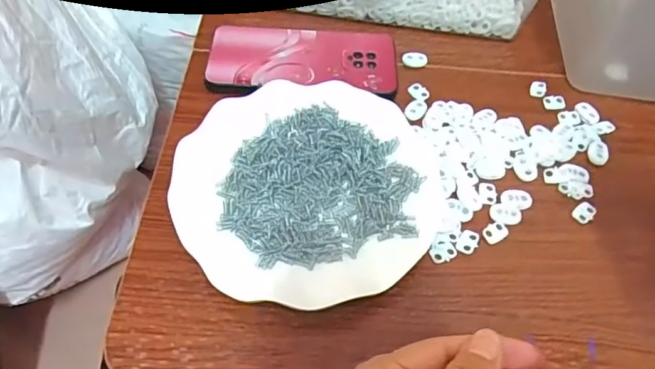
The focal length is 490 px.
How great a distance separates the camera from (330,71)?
16.81 inches

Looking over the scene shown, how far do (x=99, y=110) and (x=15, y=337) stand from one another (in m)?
0.387

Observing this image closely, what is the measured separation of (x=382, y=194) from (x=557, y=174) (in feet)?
0.469

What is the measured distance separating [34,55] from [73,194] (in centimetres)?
18.5

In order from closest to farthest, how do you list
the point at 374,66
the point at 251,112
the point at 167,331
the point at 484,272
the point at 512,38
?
the point at 167,331 → the point at 484,272 → the point at 251,112 → the point at 374,66 → the point at 512,38

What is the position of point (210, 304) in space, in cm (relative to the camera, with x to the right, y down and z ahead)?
(-7.5, 7.7, 31.7)

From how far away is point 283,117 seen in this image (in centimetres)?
38.7

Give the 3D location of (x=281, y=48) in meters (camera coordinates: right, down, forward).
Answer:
(-0.041, -0.122, 0.442)

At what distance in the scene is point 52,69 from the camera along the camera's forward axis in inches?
22.69

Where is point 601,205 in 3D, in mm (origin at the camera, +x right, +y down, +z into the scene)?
(207, 16, 371)

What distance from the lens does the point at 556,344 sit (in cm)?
31.2

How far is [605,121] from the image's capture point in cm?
41.8

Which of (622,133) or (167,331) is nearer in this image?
(167,331)

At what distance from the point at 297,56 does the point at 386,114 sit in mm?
106

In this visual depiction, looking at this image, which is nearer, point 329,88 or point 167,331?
point 167,331

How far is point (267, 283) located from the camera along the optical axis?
306mm

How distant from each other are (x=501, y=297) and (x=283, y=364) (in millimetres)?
150

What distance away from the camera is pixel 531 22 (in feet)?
1.640

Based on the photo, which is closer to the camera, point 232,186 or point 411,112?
point 232,186

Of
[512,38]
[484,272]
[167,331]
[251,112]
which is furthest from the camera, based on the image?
[512,38]

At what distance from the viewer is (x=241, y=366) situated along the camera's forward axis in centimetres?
29.7

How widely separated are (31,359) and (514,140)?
78.4cm

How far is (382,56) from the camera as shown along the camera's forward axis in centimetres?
43.9
